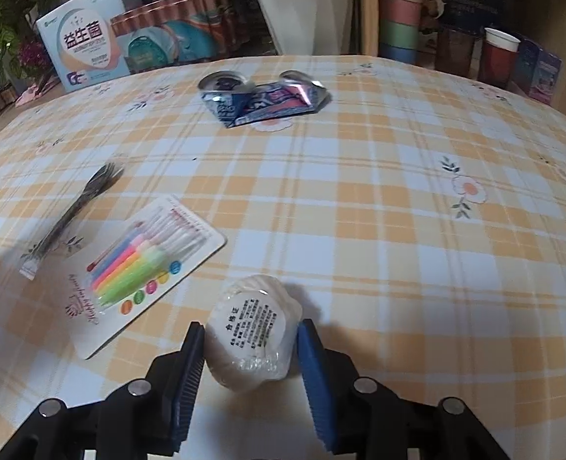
how far behind the white shell-shaped wrapped packet at (251,305), depth-wise, is the point at (118,86)? 29.2 centimetres.
how far behind the point at (400,139), depth-wise, is the point at (267,4)? 14.2 centimetres.
how far behind the point at (224,448), depth-wise, is the point at (43,325)? 3.8 centimetres.
